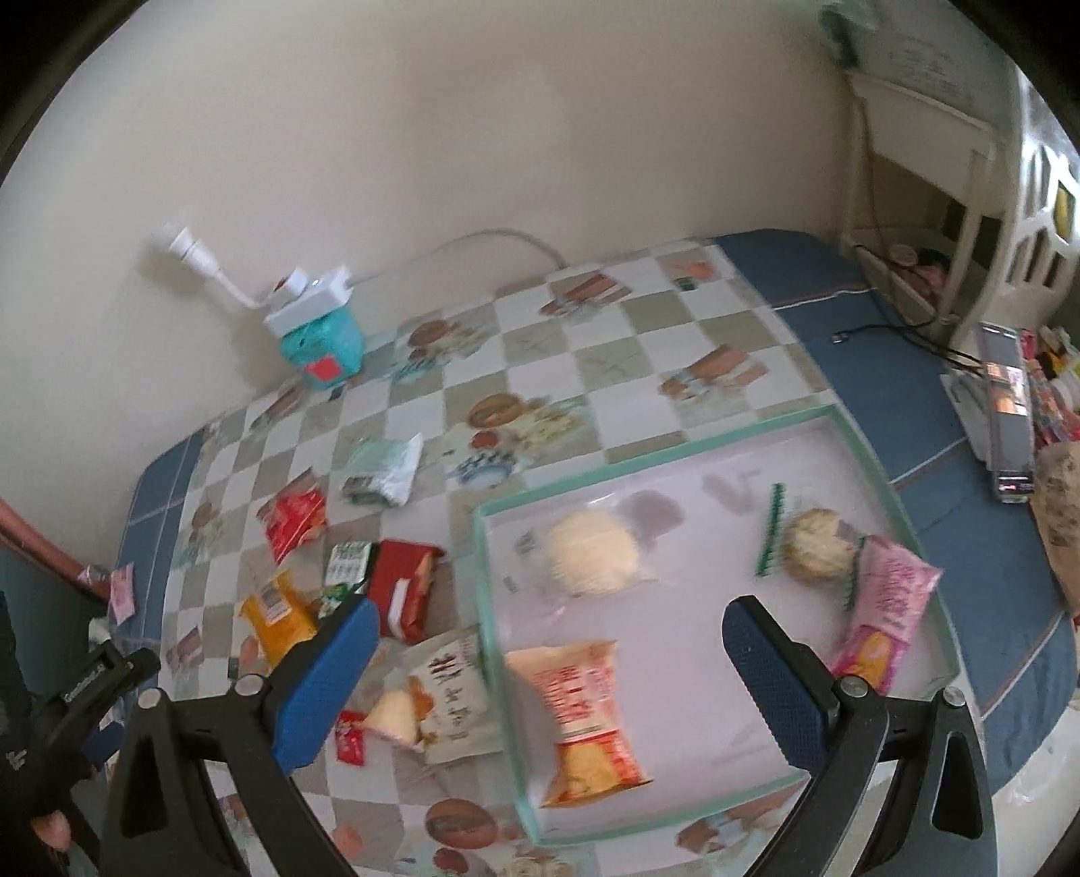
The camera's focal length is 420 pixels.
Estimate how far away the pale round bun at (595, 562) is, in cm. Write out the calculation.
Actual span ≈ 5.6 cm
Endpoints: (571, 512), (611, 593)
Span in the image = √((611 - 571)² + (593 - 512)²) = 90 px
Distance from the camera = focal length × actual span / span in the image = 420 × 5.6 / 90 = 26.1 cm
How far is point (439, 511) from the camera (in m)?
0.333
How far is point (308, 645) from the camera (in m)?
0.075
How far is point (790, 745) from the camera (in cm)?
6.2
